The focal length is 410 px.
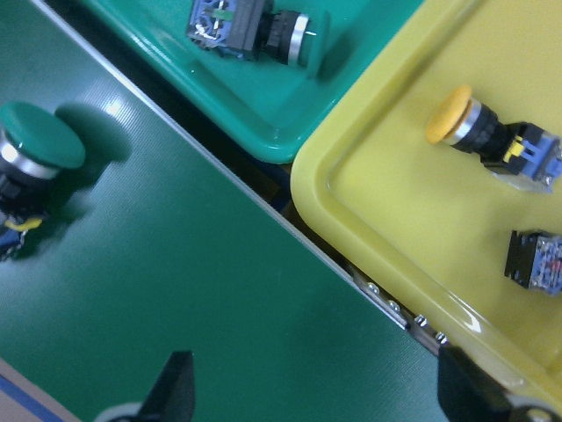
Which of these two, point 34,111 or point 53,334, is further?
point 53,334

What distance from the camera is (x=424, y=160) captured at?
0.26 meters

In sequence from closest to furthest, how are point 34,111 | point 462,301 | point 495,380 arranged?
point 34,111
point 495,380
point 462,301

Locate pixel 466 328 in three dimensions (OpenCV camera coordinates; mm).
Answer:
(113, 72, 250)

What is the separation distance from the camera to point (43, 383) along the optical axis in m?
0.21

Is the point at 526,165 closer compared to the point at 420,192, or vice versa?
the point at 526,165

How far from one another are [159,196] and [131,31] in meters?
0.10

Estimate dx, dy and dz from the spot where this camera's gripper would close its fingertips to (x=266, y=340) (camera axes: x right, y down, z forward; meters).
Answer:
(-0.020, 0.009, 0.049)

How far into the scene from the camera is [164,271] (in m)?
0.21

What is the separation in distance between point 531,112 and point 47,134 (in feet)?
0.91

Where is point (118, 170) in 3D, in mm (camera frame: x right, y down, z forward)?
(-80, -20, 200)

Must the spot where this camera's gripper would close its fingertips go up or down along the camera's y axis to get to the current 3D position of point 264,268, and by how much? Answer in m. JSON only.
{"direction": "up", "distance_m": 0.029}

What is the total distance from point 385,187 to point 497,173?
2.71 inches

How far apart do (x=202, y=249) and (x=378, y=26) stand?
173mm

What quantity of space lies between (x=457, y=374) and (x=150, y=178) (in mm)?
155

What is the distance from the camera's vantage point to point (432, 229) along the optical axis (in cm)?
26.9

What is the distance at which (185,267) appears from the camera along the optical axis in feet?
0.68

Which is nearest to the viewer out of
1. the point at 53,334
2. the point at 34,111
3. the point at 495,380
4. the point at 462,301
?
the point at 34,111

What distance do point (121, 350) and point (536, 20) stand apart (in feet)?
1.01

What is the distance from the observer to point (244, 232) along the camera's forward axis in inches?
7.98

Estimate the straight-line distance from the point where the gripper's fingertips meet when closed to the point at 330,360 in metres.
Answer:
0.06

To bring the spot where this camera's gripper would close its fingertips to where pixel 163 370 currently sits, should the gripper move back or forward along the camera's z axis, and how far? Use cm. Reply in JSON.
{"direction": "back", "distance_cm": 3.0}

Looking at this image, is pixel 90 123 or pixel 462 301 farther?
pixel 462 301

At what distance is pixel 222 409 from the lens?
0.21 m

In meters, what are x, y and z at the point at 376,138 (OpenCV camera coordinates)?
(0.060, -0.047, 0.262)

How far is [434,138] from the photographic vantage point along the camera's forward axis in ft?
0.78

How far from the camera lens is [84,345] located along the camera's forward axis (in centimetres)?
21.1
